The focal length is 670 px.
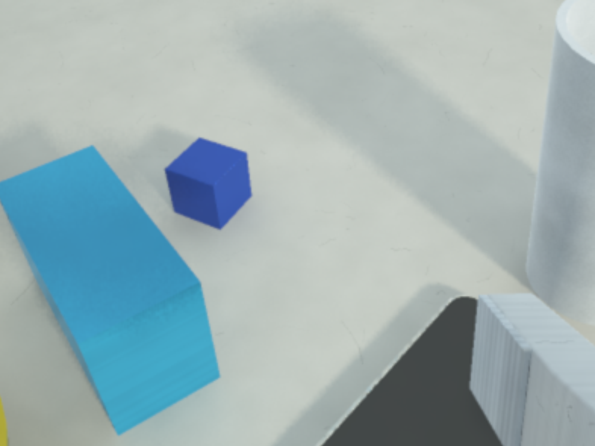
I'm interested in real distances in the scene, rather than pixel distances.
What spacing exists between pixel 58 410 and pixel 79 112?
0.659 feet

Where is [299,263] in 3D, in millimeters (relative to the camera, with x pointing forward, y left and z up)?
(290, -1, -18)

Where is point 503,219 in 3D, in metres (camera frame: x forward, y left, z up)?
(0.305, -0.093, 0.001)

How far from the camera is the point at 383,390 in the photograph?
0.234 m

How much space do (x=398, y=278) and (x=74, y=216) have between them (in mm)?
133

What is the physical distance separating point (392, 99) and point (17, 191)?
0.216 m

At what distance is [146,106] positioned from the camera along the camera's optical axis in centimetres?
38.7

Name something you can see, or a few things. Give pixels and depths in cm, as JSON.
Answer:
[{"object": "block", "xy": [112, 286], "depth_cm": 21.3}]

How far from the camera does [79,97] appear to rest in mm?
398

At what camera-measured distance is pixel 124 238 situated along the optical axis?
229 mm

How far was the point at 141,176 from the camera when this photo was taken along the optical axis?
340mm

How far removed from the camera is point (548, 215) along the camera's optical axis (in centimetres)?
24.3

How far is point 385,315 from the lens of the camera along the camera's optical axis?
0.268m

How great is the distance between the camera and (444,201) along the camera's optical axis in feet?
1.036
